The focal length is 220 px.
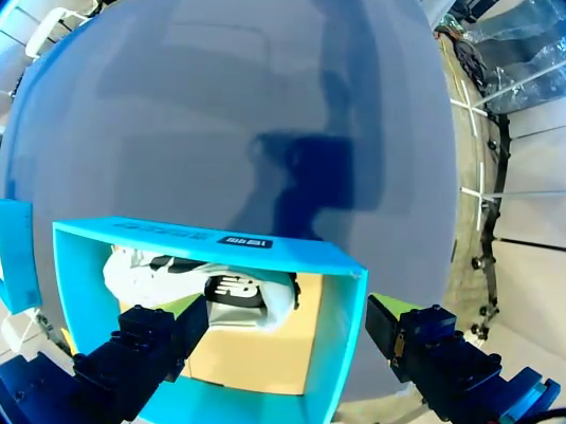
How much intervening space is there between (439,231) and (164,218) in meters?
0.448

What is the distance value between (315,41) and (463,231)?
4.651 ft

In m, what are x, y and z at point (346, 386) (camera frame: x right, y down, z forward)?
(0.116, 0.326, 0.311)

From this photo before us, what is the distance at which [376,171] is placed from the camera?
1.018 ft

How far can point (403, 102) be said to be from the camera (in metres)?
0.309

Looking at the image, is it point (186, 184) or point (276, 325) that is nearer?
point (276, 325)

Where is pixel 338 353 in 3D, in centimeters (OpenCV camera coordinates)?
(5.6, 14.6, 19.2)

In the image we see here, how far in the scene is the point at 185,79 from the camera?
30.8 centimetres

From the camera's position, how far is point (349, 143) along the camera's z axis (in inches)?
12.19

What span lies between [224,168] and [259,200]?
6.9 centimetres

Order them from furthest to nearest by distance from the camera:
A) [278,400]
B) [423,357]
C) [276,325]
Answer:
[278,400]
[276,325]
[423,357]

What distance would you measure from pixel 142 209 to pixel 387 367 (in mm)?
517

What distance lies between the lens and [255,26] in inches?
12.09

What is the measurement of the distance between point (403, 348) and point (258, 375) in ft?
1.139

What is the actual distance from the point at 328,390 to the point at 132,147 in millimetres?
457

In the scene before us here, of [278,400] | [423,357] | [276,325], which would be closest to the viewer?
[423,357]

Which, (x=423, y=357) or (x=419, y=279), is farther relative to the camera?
(x=419, y=279)

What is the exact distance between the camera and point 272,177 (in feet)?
1.018

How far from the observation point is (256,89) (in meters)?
0.309

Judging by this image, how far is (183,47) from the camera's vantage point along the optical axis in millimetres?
307

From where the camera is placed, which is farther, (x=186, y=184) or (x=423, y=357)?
(x=186, y=184)

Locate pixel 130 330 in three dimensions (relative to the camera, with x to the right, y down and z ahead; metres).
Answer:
(-0.055, 0.042, 0.058)

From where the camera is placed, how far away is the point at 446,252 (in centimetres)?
31.2
